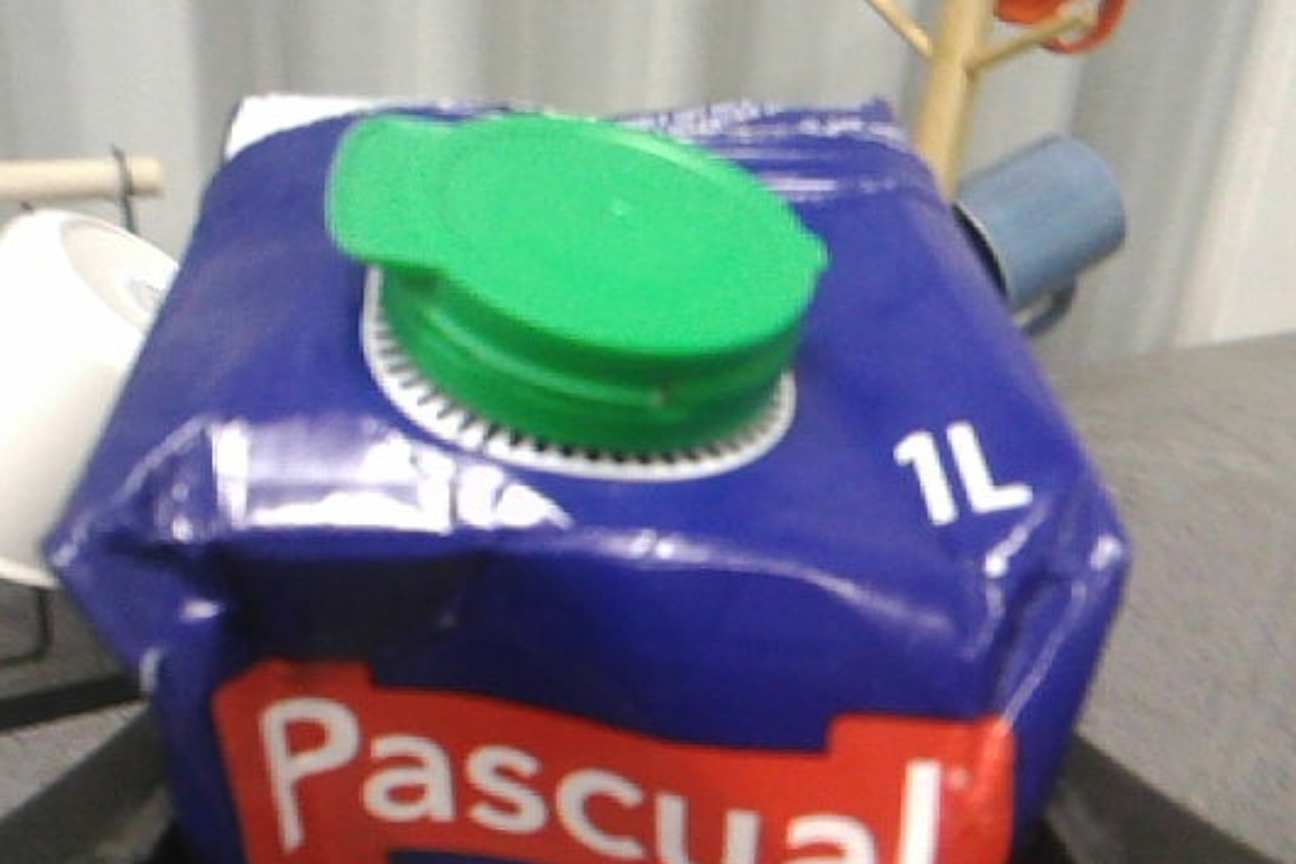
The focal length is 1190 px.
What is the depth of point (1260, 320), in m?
0.88
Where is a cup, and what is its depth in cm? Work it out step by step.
Position in the image: (1040, 216)
Edge pixels: (1011, 155), (1080, 273)
Size in the image = √((1080 - 1011)² + (273 - 155)²) = 137 px
True size ≈ 6.4 cm
Depth = focal length × true size / size in the image = 1190 × 6.4 / 137 = 55.6 cm
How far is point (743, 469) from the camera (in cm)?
7.0
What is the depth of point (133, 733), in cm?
9.0
